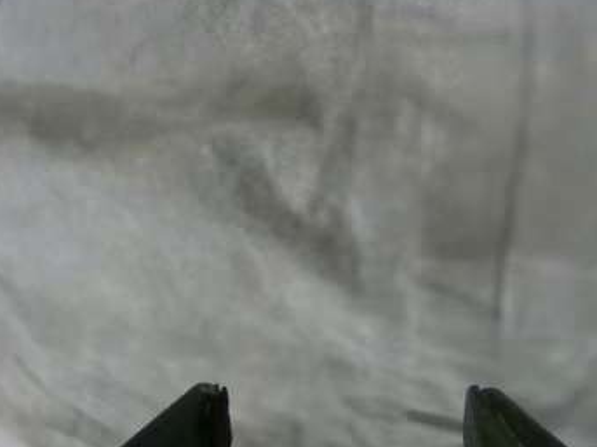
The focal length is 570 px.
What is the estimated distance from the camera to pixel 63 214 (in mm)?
205

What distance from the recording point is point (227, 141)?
0.16 meters

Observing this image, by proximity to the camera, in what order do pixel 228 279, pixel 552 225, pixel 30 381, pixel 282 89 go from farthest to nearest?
pixel 30 381, pixel 228 279, pixel 282 89, pixel 552 225

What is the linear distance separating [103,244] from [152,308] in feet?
0.09

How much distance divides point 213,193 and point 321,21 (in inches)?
2.31

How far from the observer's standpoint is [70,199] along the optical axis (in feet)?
0.66

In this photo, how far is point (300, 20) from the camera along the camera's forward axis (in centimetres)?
13.5

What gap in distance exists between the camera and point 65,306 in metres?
0.22

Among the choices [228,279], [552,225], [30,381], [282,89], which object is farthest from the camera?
[30,381]

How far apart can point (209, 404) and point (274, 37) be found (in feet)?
0.30

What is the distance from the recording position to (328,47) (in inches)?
5.25

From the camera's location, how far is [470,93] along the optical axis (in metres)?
0.12

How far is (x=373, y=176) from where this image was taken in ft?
0.44

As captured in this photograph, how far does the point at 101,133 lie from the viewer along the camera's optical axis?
0.602 ft

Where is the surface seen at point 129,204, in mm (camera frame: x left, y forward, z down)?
(53, 185, -6)

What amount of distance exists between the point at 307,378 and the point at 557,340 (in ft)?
0.23

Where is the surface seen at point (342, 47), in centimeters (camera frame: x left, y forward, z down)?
(-1.0, 13.2, -4.2)

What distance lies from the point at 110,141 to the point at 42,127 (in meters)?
0.03

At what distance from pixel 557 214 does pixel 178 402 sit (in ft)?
0.27

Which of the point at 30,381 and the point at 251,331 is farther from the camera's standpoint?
the point at 30,381

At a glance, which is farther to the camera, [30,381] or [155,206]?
[30,381]

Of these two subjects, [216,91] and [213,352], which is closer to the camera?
[216,91]

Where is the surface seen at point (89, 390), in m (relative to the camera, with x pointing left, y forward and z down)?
(0.079, 0.224, 0.063)
